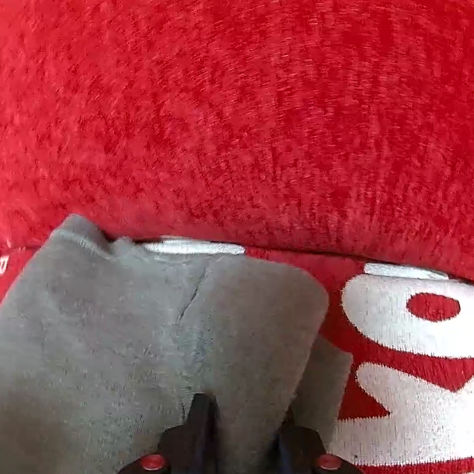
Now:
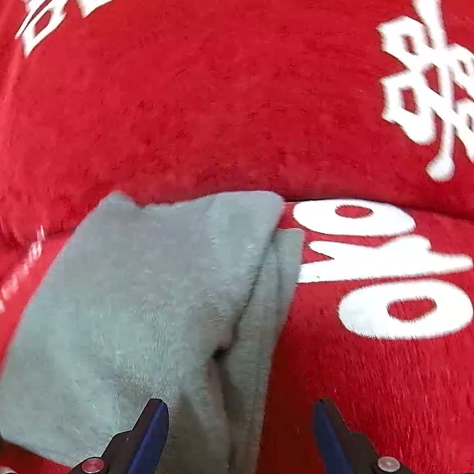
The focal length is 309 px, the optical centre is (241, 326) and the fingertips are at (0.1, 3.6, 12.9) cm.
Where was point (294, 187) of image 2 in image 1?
[350, 246]
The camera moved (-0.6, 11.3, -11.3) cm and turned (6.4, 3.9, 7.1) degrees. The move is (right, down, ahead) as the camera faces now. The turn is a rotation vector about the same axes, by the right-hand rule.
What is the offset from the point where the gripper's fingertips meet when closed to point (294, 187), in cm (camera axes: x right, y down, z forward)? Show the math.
Same point in image 1: (350, 246)
Lens distortion: too large to triangulate
Estimated depth ≈ 30.0 cm
Right of the camera ≈ 5.6 cm
Down from the camera ≈ -14.8 cm
Offset = (right, down, depth) − fingertips = (5.6, -14.8, 30.0) − (0.1, 3.6, 12.9) = (5.5, -18.4, 17.1) cm
Is that point where the fingertips would close? no
